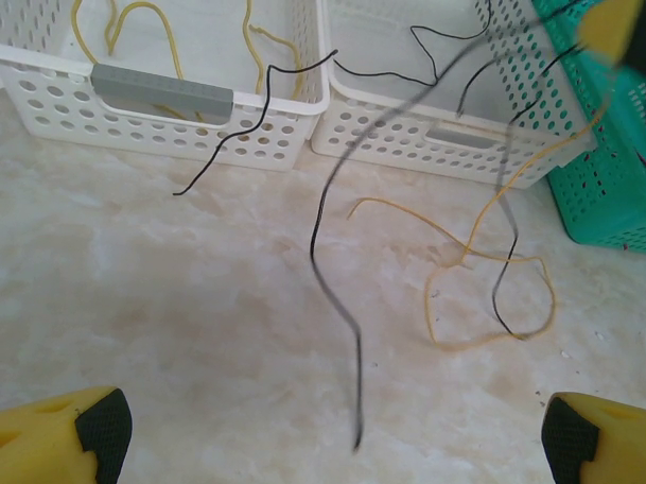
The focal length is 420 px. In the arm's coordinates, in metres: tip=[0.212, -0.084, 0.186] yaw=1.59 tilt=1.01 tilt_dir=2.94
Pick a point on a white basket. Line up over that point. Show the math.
White basket: at (46, 71)
Spot straight below the gripper: (233, 462)
Gap right in the picture ≈ -0.137 m
Gap up in the picture ≈ 0.190 m
Picture right, in the arm's axes = (cos(yaw), sin(yaw)) = (cos(1.59), sin(1.59)) = (-0.019, 1.000)
Picture up, in the arm's axes = (-sin(yaw), cos(yaw)) = (-1.000, -0.019)
Move = gap right · picture right + gap up · picture up = -0.137 · (-0.019, 1.000) + 0.190 · (-1.000, -0.019) = (-0.187, -0.141) m
Target = tip + move = (0.212, -0.084) + (-0.187, -0.141) = (0.025, -0.225) m
Length of the move = √((-0.187)² + (-0.141)²) = 0.234 m
Lined up before moving (within 0.02 m)? 0.234 ≥ 0.02, so no
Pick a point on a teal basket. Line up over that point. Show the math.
Teal basket: at (609, 191)
Spot straight below the gripper: (233, 462)
Gap right in the picture ≈ 0.294 m
Gap up in the picture ≈ 0.218 m
Picture right, in the arm's axes = (cos(yaw), sin(yaw)) = (cos(1.59), sin(1.59)) = (-0.019, 1.000)
Picture up, in the arm's axes = (-sin(yaw), cos(yaw)) = (-1.000, -0.019)
Move = gap right · picture right + gap up · picture up = 0.294 · (-0.019, 1.000) + 0.218 · (-1.000, -0.019) = (-0.224, 0.290) m
Target = tip + move = (0.212, -0.084) + (-0.224, 0.290) = (-0.012, 0.206) m
Length of the move = √((-0.224)² + 0.290²) = 0.366 m
Lined up before moving (within 0.02 m)? 0.366 ≥ 0.02, so no
